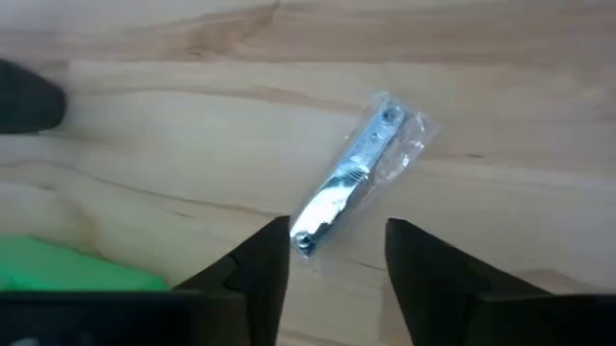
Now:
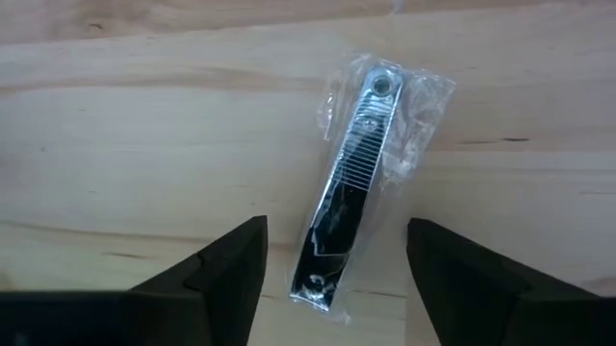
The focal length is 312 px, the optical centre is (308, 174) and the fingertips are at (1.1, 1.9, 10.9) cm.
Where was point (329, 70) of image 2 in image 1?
[349, 97]
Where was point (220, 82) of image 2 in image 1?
[272, 98]
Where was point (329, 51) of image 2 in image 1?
[353, 85]
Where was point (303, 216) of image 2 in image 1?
[305, 196]
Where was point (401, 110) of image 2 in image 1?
[399, 134]
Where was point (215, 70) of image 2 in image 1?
[269, 90]
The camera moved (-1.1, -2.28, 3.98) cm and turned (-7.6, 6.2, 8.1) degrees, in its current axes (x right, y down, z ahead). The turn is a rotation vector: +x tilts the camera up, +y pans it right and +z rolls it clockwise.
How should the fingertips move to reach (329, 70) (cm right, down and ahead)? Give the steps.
Match in image 1: (349, 97)
Lens distortion: small
With the camera's turn undone = (349, 97) rotated by (7.6, -6.2, -8.1) degrees = (301, 49)
Shift in x = 301 − 329 = -28 px
Pixels from centre = 301 − 308 = -7 px
Depth = (focal length × move right − pixels from centre × move ahead) ÷ shift = (312 × (-1.1) − (-7) × 3.98) ÷ (-28) = (-343.2 − (-27.86)) ÷ (-28) = -315.34 ÷ (-28) = 11.3 cm
Right of the camera = (x − centre x) × depth ÷ focal length = (329 − 308) × 11.3 ÷ 312 = 0.8 cm
Down from the camera = (y − centre y) × depth ÷ focal length = (70 − 174) × 11.3 ÷ 312 = -3.8 cm
Offset = (right, down, depth) − fingertips = (0.8, -3.8, 11.3) − (1.1, 1.9, 10.9) = (-0.3, -5.7, 0.4) cm
Between the fingers? no
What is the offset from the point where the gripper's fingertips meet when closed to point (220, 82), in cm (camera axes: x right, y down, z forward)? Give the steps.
Match in image 1: (272, 98)
Lens distortion: small
With the camera's turn undone = (272, 98) rotated by (7.6, -6.2, -8.1) degrees = (221, 59)
Shift in y = 59 − 82 = -23 px
Pixels from centre = 59 − 174 = -115 px
Depth = (focal length × move down − pixels from centre × move ahead) ÷ shift = (312 × (-2.28) − (-115) × 3.98) ÷ (-23) = (-711.36 − (-457.7)) ÷ (-23) = -253.66 ÷ (-23) = 11.0 cm
Right of the camera = (x − centre x) × depth ÷ focal length = (220 − 308) × 11.0 ÷ 312 = -3.1 cm
Down from the camera = (y − centre y) × depth ÷ focal length = (82 − 174) × 11.0 ÷ 312 = -3.2 cm
Offset = (right, down, depth) − fingertips = (-3.1, -3.2, 11.0) − (1.1, 1.9, 10.9) = (-4.2, -5.1, 0.1) cm
Between the fingers? no
